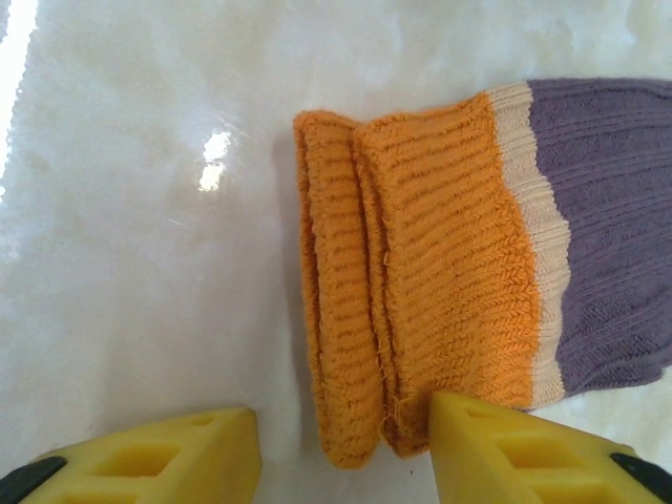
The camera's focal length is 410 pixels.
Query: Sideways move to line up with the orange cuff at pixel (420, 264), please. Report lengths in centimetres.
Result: Maybe 1.7 cm right.
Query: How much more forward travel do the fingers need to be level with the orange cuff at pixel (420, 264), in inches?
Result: 0.3 in more.
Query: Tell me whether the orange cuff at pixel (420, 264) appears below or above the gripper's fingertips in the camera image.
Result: The orange cuff at pixel (420, 264) appears above the gripper's fingertips in the camera image.
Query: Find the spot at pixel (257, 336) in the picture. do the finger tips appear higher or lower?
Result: The finger tips are lower in the picture.
